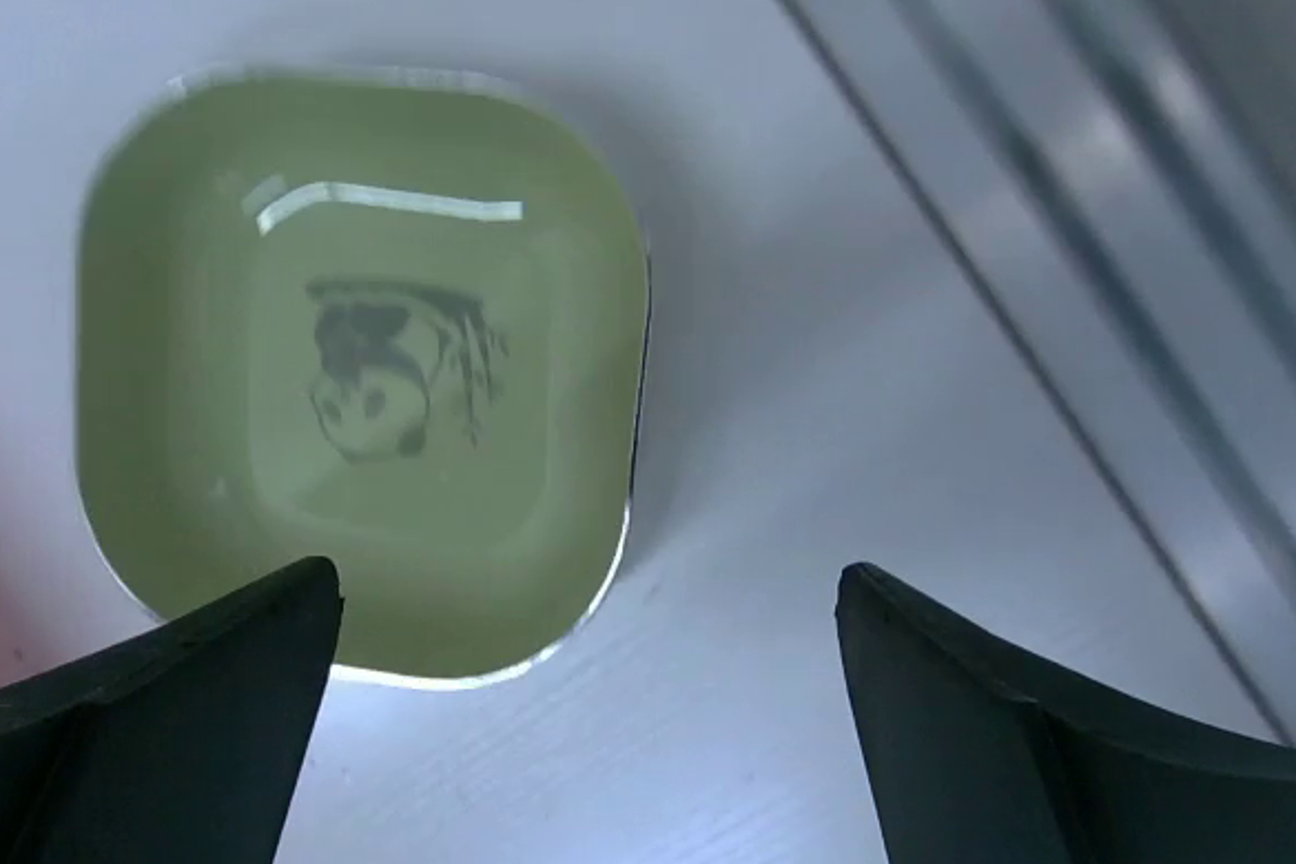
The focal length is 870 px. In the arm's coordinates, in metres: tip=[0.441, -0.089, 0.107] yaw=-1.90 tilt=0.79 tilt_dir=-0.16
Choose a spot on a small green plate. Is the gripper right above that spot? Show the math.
Small green plate: at (364, 293)
Going straight down, the gripper lands at: (655, 507)
Error right in the image ~ -0.083 m
Error up in the image ~ 0.059 m
Image right, in the arm's axes = (cos(yaw), sin(yaw)) = (cos(-1.90), sin(-1.90)) = (-0.323, -0.946)
Image up, in the arm's axes = (-sin(yaw), cos(yaw)) = (0.946, -0.323)
Move = error right * image right + error up * image up = -0.083 * (-0.323, -0.946) + 0.059 * (0.946, -0.323) = (0.083, 0.059) m
Goal = tip + move = (0.441, -0.089) + (0.083, 0.059) = (0.524, -0.030) m
Distance to move = sqrt(0.083**2 + 0.059**2) = 0.102 m
Lined up (within 0.02 m)? 0.102 >= 0.02, so no
